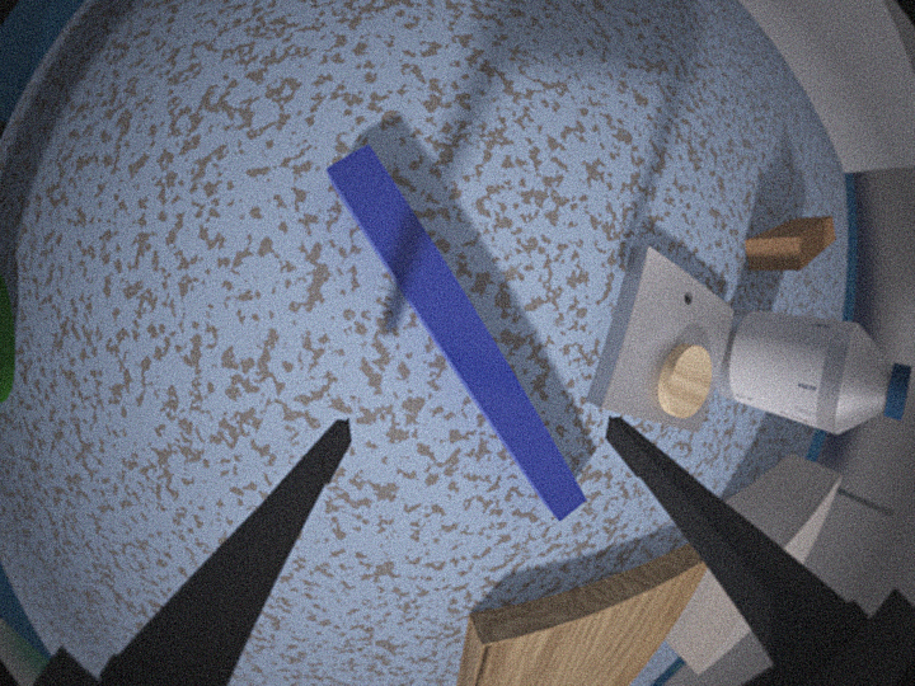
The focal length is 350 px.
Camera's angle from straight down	16 degrees
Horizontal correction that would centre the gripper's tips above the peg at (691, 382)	127 mm
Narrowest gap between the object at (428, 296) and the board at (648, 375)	28 mm
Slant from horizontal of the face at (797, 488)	90 degrees
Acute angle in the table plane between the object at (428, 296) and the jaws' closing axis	57 degrees
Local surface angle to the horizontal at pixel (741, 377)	90 degrees
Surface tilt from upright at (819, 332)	0 degrees
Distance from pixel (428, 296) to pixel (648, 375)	118 mm
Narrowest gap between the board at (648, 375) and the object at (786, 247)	56 mm
